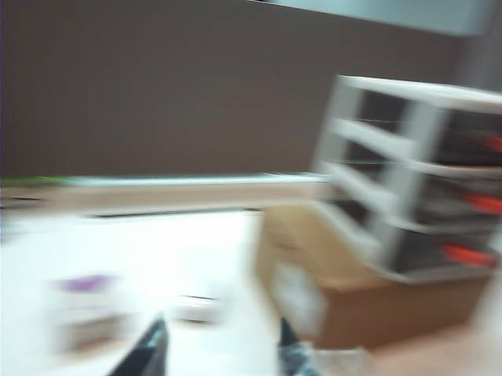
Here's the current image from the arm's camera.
- left or right from the fingertips to the brown cardboard box seen at (369, 305): Right
- depth to the brown cardboard box seen at (369, 305): 31.8 centimeters
- finger-to-drawer seen at (408, 171) gap: 24.3 centimeters
